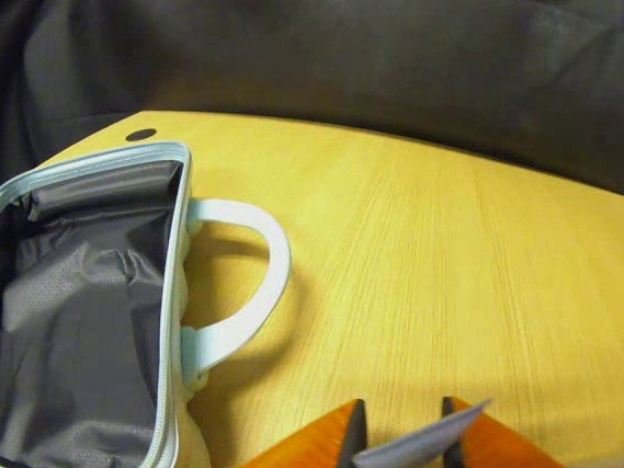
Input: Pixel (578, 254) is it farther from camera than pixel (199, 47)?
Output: no
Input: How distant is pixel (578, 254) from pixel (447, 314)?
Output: approximately 0.20 meters
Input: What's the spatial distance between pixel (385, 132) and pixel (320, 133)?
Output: approximately 0.10 meters
